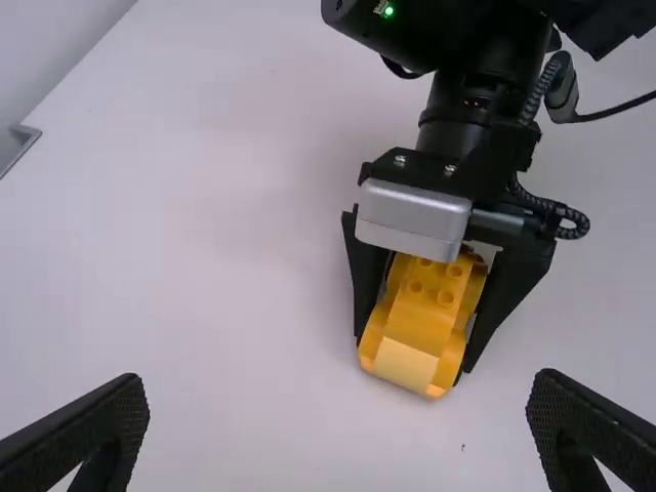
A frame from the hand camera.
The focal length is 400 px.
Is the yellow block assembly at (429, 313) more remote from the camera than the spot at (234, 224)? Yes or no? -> No.
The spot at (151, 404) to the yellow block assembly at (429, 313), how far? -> ~17.7 centimeters.
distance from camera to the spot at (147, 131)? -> ~35.7 centimeters.
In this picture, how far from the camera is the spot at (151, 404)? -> ~24.3 centimeters.
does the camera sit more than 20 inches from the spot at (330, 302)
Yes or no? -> No.
